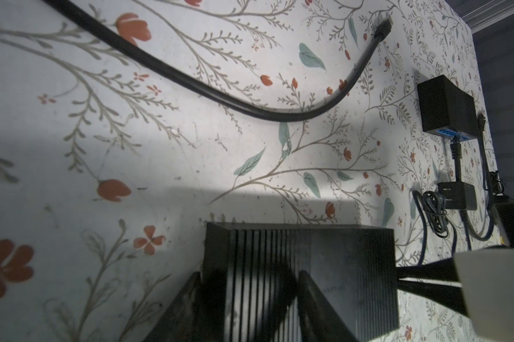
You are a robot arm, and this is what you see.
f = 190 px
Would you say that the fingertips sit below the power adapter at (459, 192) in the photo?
Yes
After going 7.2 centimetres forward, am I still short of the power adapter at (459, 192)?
Yes
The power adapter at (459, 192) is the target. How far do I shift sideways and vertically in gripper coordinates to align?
Right 11.0 inches, down 1.9 inches
